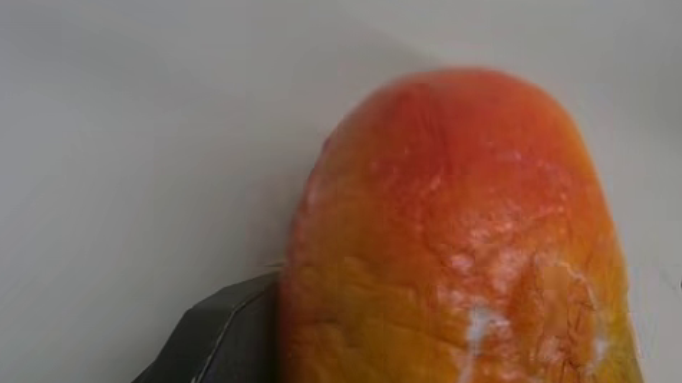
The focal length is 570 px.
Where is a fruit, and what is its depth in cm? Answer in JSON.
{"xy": [458, 372], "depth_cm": 6.8}
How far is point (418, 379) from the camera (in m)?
0.07
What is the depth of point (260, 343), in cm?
7.9
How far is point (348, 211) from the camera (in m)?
0.08
